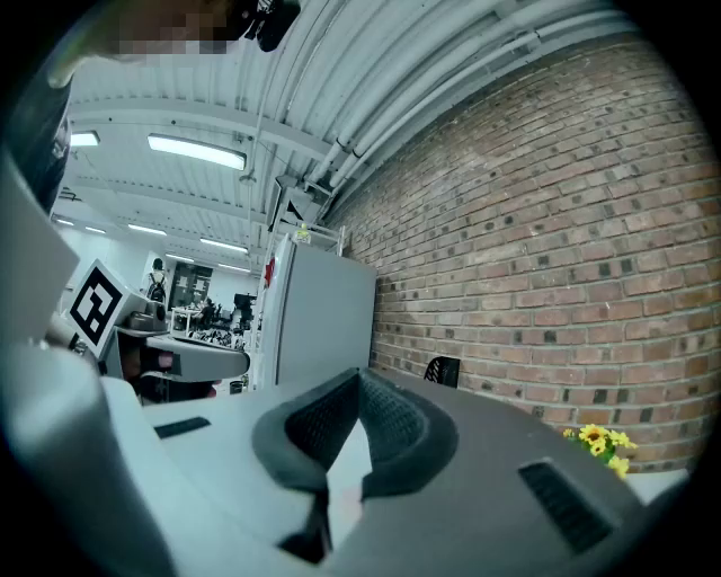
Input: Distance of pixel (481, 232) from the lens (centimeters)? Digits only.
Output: 57.8
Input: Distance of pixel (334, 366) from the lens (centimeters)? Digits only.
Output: 79.2
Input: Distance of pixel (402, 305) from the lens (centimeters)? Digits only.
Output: 87.6
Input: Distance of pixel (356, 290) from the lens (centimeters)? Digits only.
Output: 91.3
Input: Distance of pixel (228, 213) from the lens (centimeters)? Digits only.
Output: 244.6
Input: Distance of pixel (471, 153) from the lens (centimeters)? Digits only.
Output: 62.5
